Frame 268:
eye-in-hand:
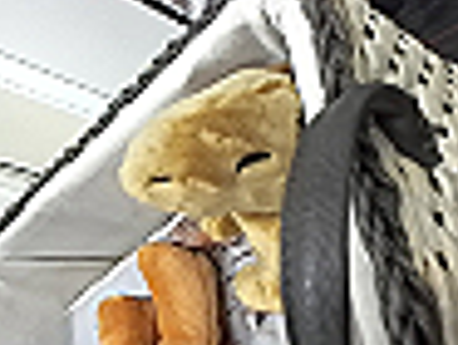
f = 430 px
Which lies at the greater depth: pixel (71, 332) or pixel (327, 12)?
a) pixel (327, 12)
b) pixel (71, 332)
b
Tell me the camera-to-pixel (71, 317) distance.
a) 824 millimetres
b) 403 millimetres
b
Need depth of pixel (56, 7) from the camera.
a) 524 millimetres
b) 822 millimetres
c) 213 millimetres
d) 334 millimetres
b
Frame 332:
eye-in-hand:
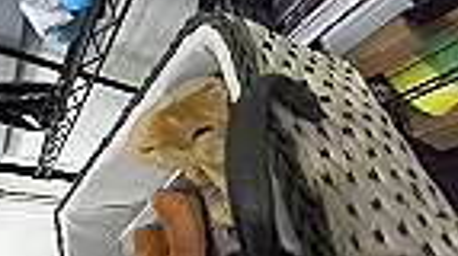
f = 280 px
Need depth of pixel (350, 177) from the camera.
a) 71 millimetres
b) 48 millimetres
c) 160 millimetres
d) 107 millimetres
c
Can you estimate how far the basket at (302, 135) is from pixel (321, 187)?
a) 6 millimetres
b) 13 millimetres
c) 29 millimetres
c
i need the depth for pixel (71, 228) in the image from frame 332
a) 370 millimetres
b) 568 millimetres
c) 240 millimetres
a
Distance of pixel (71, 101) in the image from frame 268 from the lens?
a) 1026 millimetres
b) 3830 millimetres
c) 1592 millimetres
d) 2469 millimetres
a
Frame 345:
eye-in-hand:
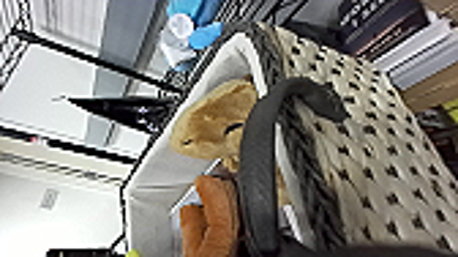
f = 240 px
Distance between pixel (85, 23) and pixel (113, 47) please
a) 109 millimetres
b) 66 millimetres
a
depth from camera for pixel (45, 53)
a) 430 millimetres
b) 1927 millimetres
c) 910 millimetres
c
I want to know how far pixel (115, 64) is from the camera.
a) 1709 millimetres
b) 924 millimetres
b
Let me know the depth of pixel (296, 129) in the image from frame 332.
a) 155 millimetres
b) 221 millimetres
a
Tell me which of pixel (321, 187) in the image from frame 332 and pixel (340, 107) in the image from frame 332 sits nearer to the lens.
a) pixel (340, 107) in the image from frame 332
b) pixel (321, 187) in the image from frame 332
b
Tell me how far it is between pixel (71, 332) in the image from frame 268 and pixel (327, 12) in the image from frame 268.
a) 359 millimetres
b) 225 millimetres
a
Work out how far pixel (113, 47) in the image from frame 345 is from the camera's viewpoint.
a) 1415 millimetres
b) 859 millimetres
b
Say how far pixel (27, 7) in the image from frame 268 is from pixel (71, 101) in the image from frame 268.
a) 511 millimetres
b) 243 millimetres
b
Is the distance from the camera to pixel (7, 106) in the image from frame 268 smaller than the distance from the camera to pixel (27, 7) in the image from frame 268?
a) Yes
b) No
b
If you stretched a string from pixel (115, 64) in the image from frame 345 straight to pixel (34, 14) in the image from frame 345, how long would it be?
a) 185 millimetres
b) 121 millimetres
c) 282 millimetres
c
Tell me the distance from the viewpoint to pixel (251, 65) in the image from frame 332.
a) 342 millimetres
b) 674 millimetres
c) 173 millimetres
c
